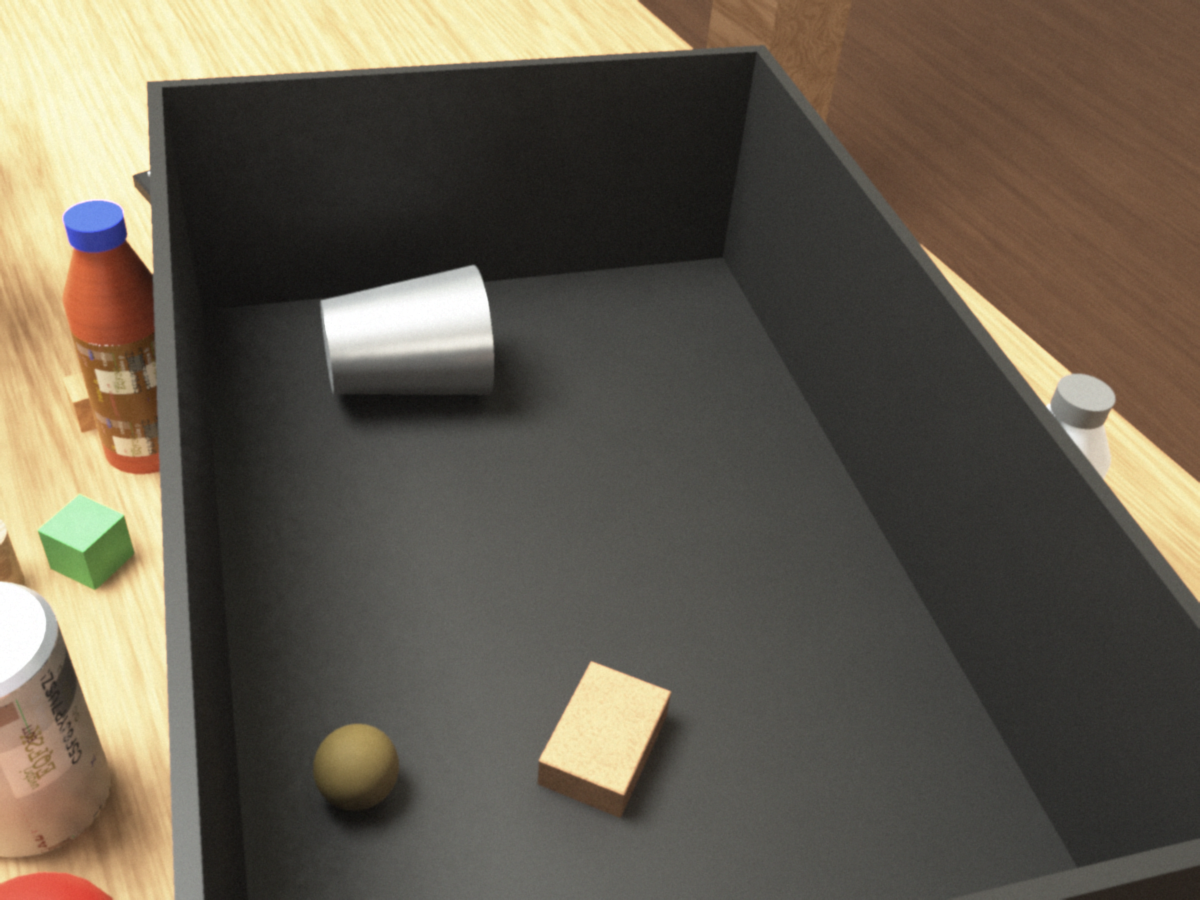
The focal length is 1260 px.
Which is at less depth: the ball @ (356,767) or the cup @ (412,337)? Answer in a sentence.
=> Pretty sure it's the ball.
What's the depth to the box @ (604,739)? Answer in a sentence.
=> Its depth is about 61.3 cm.
If I drew a straight line from the cup @ (412,337) to the point at (899,203), how long would it be? Answer in a sentence.
=> That's roughly 187.6 cm.
What depth would a depth sensor at the camera report for the point at (899,203)? Answer in a sentence.
=> The camera is 245.4 cm from the point at (899,203).
